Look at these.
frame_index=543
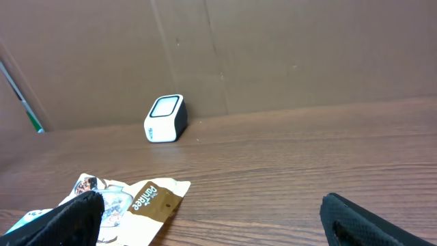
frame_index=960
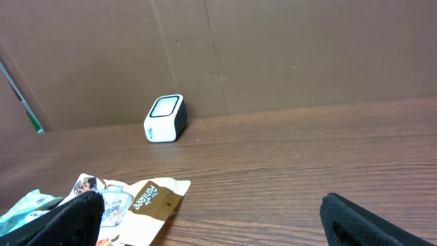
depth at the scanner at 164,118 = 566 millimeters
